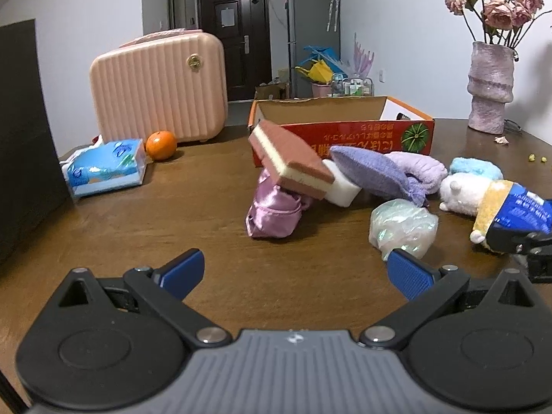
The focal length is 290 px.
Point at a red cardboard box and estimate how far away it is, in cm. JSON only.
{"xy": [385, 124], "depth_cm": 46.0}
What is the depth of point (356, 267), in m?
0.262
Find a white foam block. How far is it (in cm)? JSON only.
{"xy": [344, 191], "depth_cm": 33.2}
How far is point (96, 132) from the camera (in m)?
2.510
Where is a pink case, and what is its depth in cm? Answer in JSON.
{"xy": [164, 79], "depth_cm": 51.6}
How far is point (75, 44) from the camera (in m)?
2.043
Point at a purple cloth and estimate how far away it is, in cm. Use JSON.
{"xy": [275, 212], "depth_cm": 28.4}
